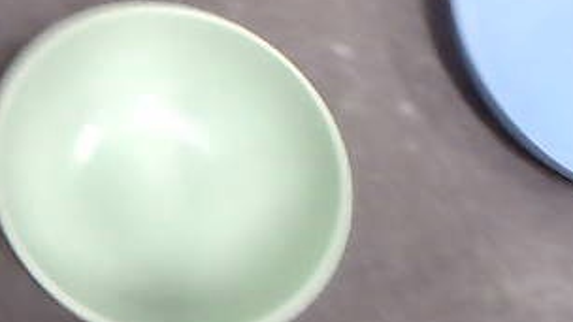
Query: how wide would u say the green bowl at [168, 166] is
[A] 0.140 meters
[B] 0.305 meters
Result: [A]
